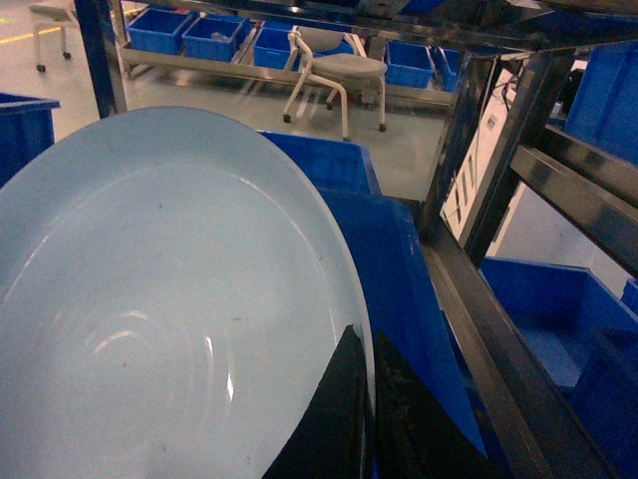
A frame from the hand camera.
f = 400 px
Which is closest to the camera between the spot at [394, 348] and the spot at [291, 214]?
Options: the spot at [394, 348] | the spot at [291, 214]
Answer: the spot at [394, 348]
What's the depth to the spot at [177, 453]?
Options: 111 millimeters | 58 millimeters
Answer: 111 millimeters
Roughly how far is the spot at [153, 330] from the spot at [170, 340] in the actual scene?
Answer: 8 millimeters
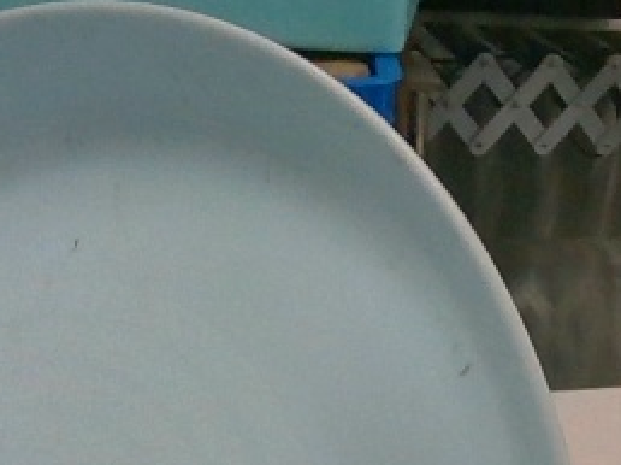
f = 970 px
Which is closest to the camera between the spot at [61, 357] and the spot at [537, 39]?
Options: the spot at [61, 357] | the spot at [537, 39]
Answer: the spot at [61, 357]
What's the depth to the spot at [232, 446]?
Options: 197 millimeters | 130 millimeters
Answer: 130 millimeters
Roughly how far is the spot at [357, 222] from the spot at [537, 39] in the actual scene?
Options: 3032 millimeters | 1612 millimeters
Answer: 1612 millimeters
